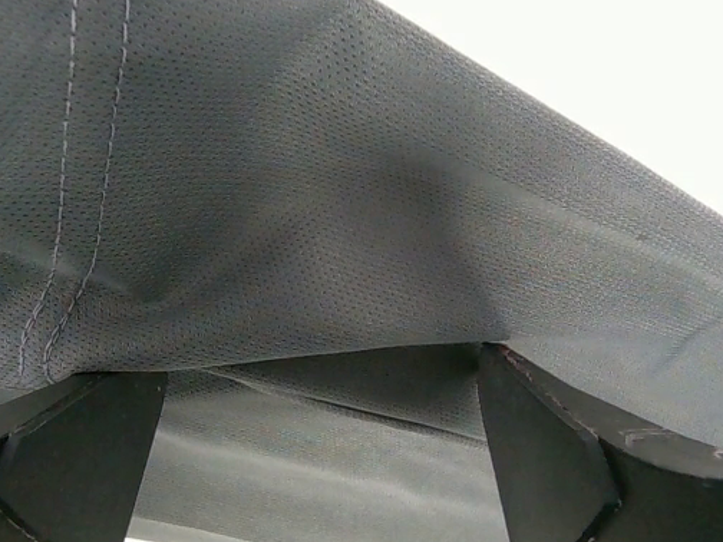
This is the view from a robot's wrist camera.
> How far apart are the spot at pixel (x=720, y=187) and the spot at pixel (x=168, y=426) in real space, point to point?
15.9 centimeters
> Is the gap between the camera and the spot at pixel (x=350, y=197) smaller than 5 centimeters?
No
> Which is further off, the spot at pixel (x=720, y=187) or the spot at pixel (x=283, y=76)?
The spot at pixel (x=720, y=187)
> how much farther is the spot at pixel (x=168, y=426) compared to the spot at pixel (x=455, y=17)
6.0 centimeters
> Is it more than 6 centimeters from the camera to the spot at pixel (x=59, y=267)?
Yes
> The spot at pixel (x=499, y=343) is how far from the camera?
14.0 centimeters
